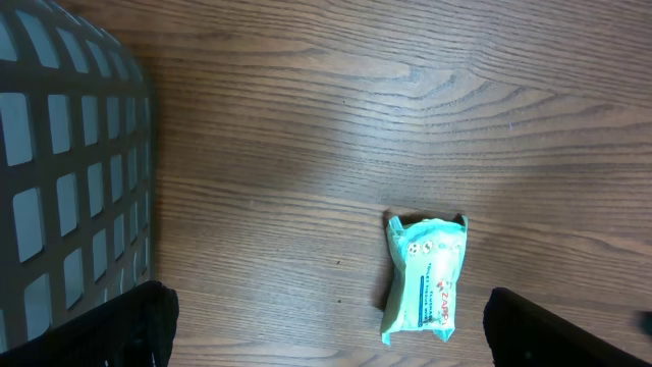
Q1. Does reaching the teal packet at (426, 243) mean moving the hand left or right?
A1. Should be right.

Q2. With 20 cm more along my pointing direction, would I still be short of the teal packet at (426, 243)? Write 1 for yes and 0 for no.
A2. 0

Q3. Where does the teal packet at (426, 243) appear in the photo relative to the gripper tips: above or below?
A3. In the photo, the teal packet at (426, 243) is above the gripper tips.

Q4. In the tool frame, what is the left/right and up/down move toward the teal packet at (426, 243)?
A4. It's 8.6 cm to the right and 9.9 cm down in the gripper's frame.

